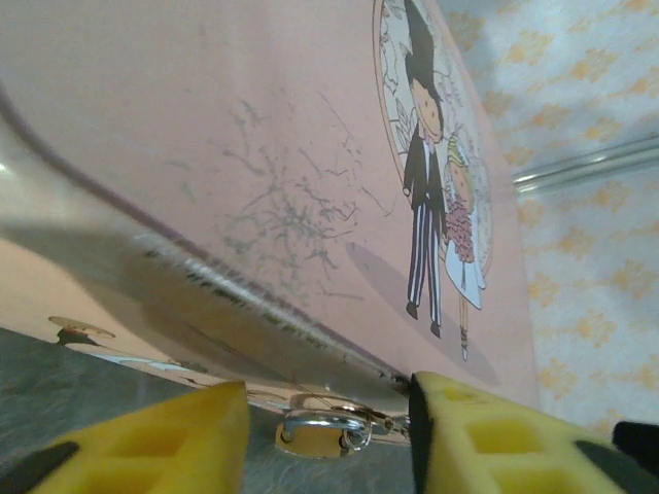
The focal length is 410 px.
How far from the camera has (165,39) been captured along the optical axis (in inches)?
2.46

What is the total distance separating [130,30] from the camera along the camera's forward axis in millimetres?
58

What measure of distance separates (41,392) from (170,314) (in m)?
0.07

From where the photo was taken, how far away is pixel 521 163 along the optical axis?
0.71 m

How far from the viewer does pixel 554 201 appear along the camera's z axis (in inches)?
27.83

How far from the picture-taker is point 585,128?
2.032ft

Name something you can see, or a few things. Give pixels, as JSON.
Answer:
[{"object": "padlock", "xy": [321, 432]}]

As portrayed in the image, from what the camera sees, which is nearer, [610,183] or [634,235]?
[634,235]

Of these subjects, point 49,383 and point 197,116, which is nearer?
point 197,116

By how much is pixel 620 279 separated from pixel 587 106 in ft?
0.86

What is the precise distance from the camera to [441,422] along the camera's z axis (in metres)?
0.07

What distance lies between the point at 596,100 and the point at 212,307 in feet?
2.24

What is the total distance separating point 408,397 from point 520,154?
0.69 meters

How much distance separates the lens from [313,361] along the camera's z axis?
85mm

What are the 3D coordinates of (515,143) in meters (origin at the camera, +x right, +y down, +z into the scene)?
(0.313, -0.171, 0.660)

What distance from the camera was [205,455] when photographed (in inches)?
2.52

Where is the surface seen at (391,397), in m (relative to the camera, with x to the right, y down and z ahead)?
(0.018, 0.040, 0.107)

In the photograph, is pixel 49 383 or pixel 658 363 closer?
pixel 49 383
